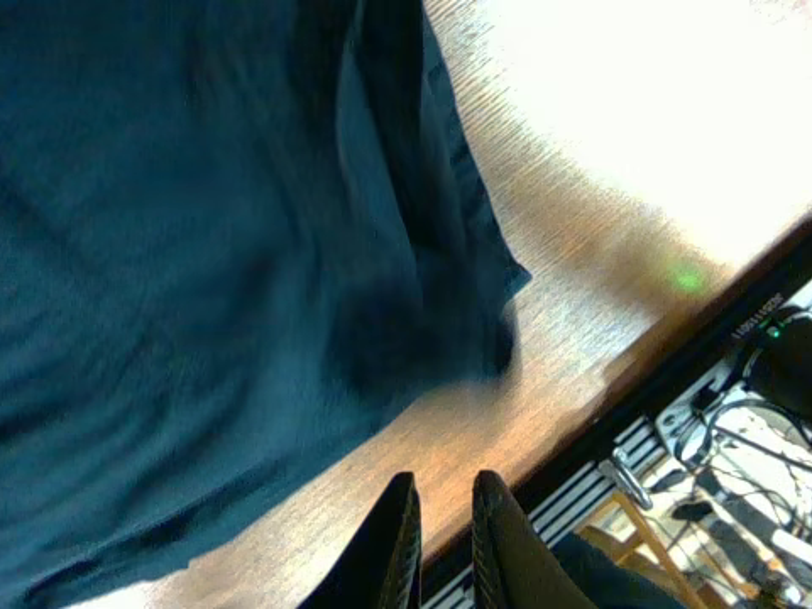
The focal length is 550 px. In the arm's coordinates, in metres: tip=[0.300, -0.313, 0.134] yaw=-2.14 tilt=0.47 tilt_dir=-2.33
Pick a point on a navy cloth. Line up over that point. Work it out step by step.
Navy cloth: pixel (215, 269)
Where the gripper would land: (282, 220)
Error right in the picture: about -0.026 m
Error up in the picture: about -0.015 m
Picture right, in the arm's axes = (cos(yaw), sin(yaw)) = (cos(-2.14), sin(-2.14)) = (-0.539, -0.842)
Picture up, in the arm's axes = (-sin(yaw), cos(yaw)) = (0.842, -0.539)
Move = error right * picture right + error up * picture up = -0.026 * (-0.539, -0.842) + (-0.015) * (0.842, -0.539) = (0.001, 0.030) m
Goal = tip + move = (0.300, -0.313) + (0.001, 0.030) = (0.301, -0.283) m
Length of the move = sqrt(0.001^2 + 0.030^2) = 0.030 m
Lined up to begin with (within 0.02 m)? 0.030 >= 0.02, so no
